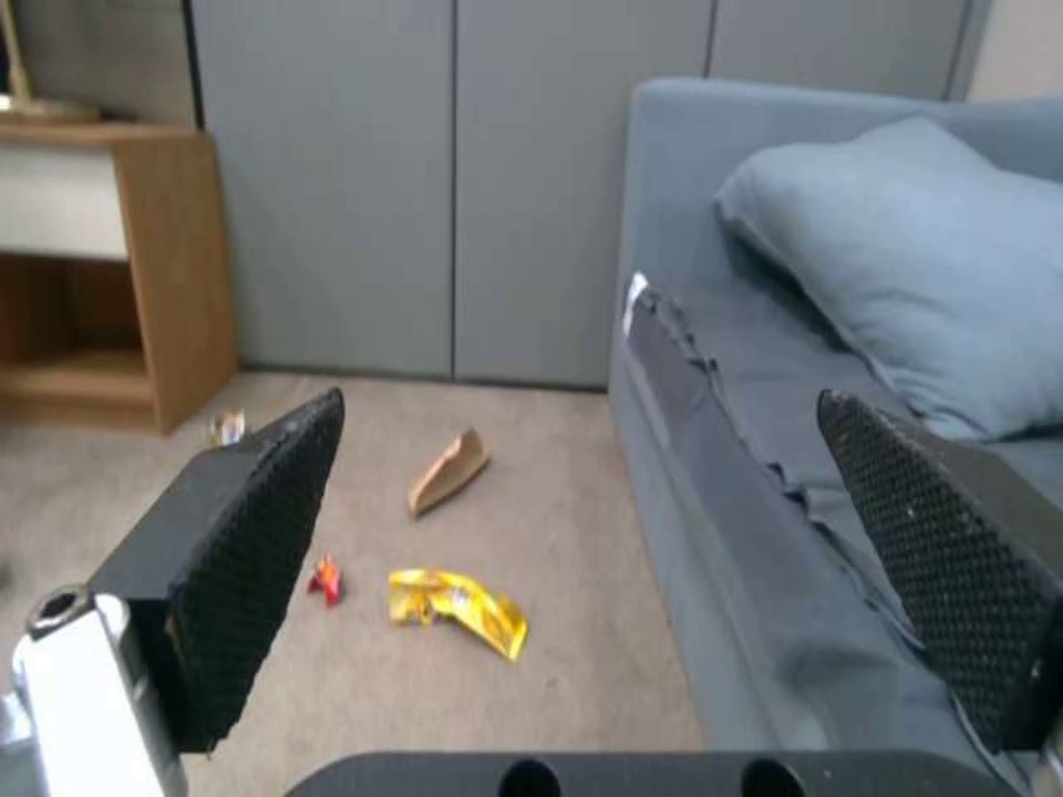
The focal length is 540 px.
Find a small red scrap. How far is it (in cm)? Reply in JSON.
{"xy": [324, 580], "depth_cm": 76.1}
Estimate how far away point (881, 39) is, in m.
1.158
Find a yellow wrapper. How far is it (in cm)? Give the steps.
Location: (457, 604)
Edge pixels: (389, 584), (527, 631)
Apparent size = sqrt((527 - 389)**2 + (631 - 584)**2) = 146 px
Actual size ~ 19.3 cm
Depth = focal length * actual size / apparent size = 540 * 19.3 / 146 = 71.4 cm
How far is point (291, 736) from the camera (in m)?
0.583
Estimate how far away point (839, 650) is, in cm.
30.1
